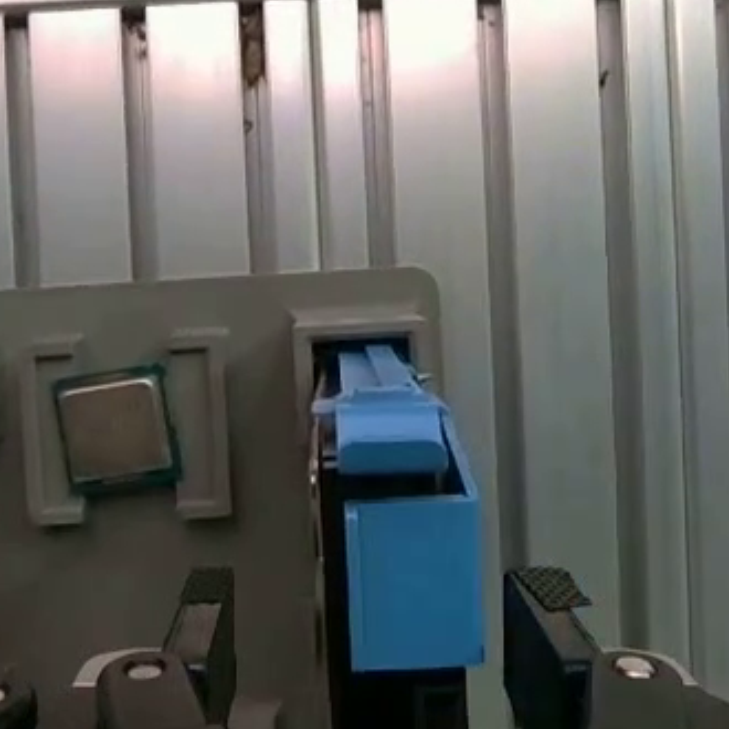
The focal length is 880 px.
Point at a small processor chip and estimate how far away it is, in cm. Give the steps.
Pixel: (118, 429)
Edges: (107, 373), (126, 486)
Size in the image = √((126 − 107)² + (486 − 373)²) = 115 px
Physical size ≈ 3.6 cm
Distance from the camera = focal length × physical size ÷ size in the image = 880 × 3.6 ÷ 115 = 27.5 cm
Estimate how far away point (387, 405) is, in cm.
14.2
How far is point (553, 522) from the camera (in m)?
0.295
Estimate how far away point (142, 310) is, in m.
0.287
